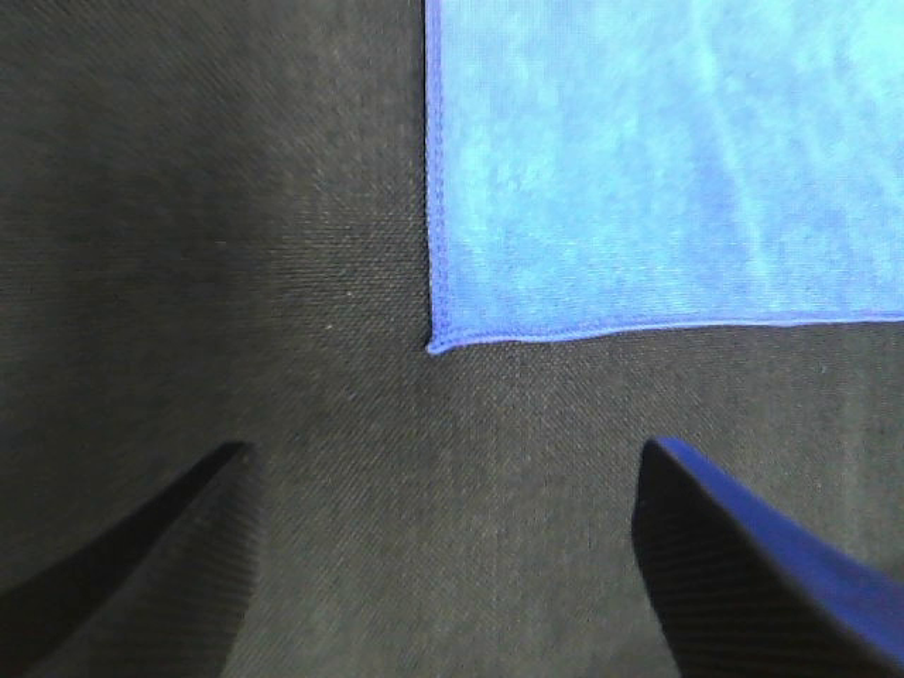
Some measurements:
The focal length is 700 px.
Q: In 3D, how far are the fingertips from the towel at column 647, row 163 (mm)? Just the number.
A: 168
